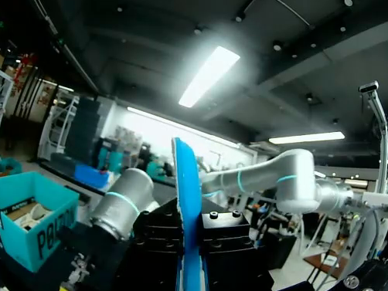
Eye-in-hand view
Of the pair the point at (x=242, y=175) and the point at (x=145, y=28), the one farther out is the point at (x=145, y=28).
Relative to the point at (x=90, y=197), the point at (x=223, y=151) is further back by 3.6 m.
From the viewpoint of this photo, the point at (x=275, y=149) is 4.6 m away.
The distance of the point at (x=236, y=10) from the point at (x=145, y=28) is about 1.4 m.
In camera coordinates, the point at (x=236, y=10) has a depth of 1.3 m.
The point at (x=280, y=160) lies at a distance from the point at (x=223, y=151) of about 4.3 m.
